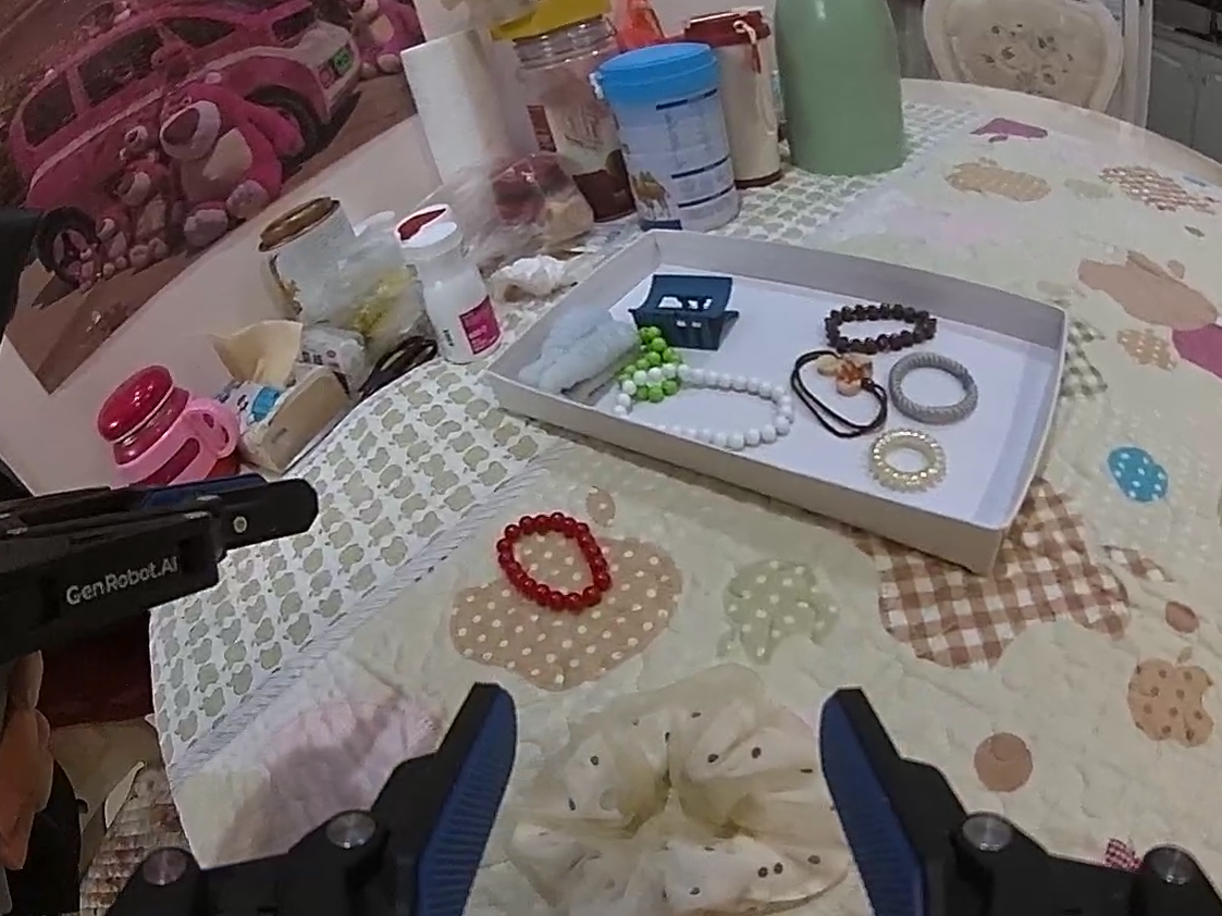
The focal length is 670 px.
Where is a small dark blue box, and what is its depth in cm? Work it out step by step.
Pixel: (687, 310)
Endpoints: (632, 310), (736, 314)
Size in the image = √((736 − 632)² + (314 − 310)²) = 104 px
True size ≈ 7.1 cm
Depth = focal length × true size / size in the image = 670 × 7.1 / 104 = 45.7 cm
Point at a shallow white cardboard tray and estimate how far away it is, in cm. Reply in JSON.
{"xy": [1013, 504], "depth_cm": 28.6}
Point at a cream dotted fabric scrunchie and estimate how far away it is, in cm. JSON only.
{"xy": [681, 830], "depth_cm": 22.8}
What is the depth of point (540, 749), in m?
0.29
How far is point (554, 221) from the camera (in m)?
0.57
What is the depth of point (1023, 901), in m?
0.06
